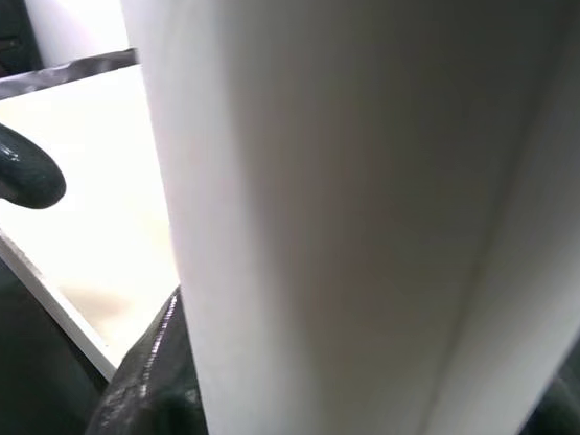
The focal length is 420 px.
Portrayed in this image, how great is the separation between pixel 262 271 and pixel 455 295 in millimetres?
24

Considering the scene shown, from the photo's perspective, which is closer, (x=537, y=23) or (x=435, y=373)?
(x=537, y=23)

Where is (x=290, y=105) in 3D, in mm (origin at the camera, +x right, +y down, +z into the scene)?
(0, -12, 44)

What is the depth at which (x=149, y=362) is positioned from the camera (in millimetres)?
63

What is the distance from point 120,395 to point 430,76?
0.058 meters

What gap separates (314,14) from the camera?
39mm

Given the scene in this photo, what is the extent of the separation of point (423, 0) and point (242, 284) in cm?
3.8

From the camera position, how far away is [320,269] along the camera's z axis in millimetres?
51

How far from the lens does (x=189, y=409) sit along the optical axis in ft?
0.195

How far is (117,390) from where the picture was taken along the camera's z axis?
6.2 cm

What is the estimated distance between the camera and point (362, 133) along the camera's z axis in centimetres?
4.3

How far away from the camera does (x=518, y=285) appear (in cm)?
5.2

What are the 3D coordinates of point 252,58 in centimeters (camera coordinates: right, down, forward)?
(-0.4, -1.6, 4.3)

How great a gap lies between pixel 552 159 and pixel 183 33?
41 mm

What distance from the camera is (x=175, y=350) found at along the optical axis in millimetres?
63

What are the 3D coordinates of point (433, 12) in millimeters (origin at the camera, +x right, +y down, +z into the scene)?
(12, -18, 37)

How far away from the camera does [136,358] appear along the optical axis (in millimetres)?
65

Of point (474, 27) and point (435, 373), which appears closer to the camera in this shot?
point (474, 27)
